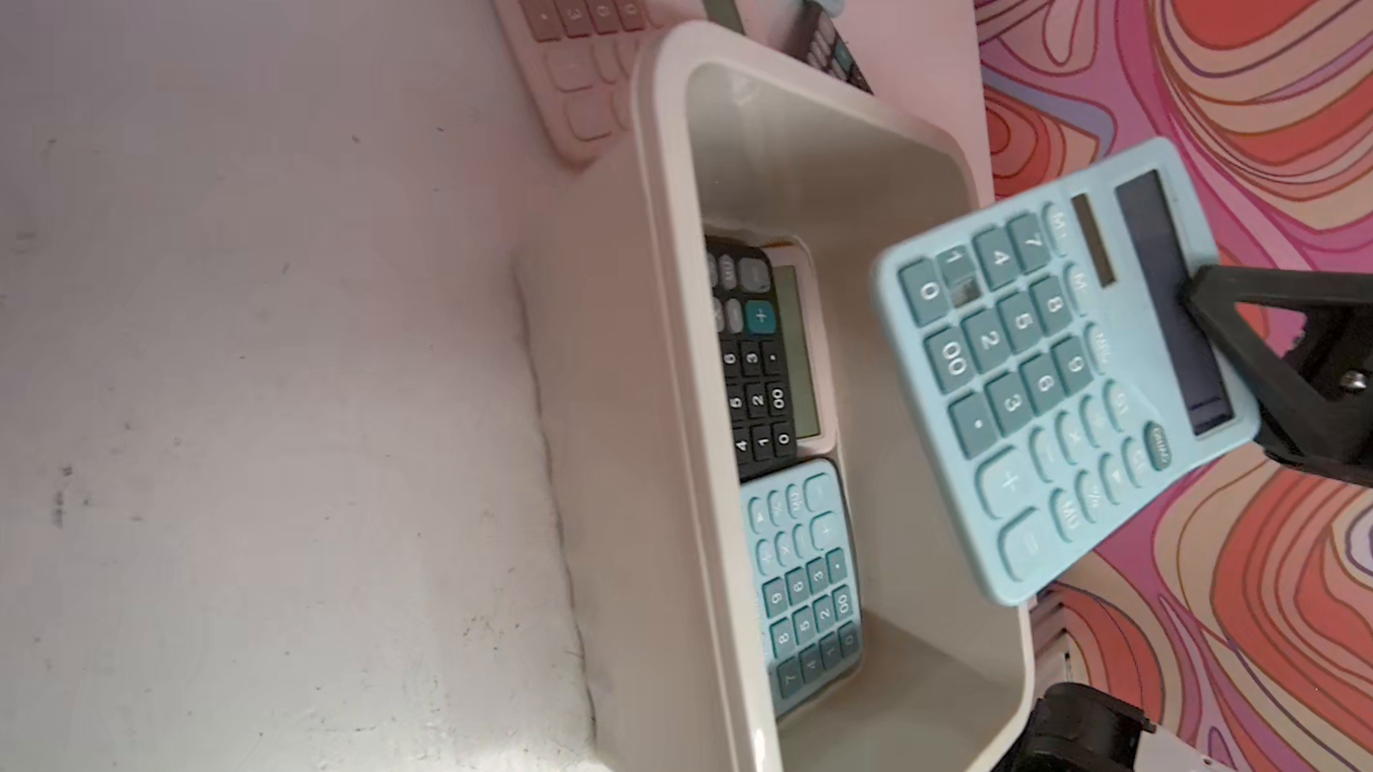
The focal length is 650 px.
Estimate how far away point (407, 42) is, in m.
0.273
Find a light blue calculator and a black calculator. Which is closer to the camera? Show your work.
Light blue calculator: at (1076, 395), depth ≈ 23.4 cm
Black calculator: at (755, 362), depth ≈ 34.9 cm
Depths: 23.4 < 34.9
Answer: light blue calculator
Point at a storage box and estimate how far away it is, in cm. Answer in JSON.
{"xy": [819, 146], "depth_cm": 27.5}
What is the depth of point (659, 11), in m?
0.344
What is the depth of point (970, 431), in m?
0.219
